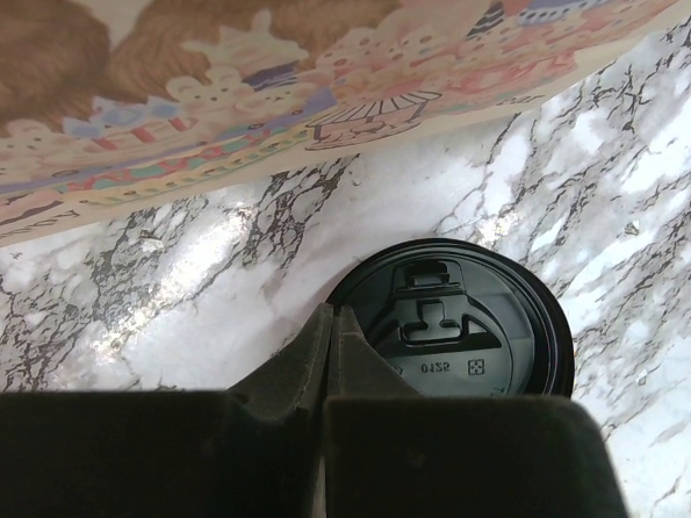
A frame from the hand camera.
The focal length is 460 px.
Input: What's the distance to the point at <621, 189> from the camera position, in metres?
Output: 0.188 m.
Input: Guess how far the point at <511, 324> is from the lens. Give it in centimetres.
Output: 16.3 cm.
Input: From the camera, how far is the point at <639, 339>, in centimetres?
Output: 19.9 cm.
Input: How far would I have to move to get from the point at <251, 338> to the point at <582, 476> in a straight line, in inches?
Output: 6.1 in.
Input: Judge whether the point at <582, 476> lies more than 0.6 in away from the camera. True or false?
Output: True.
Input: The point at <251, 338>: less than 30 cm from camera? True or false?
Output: True.
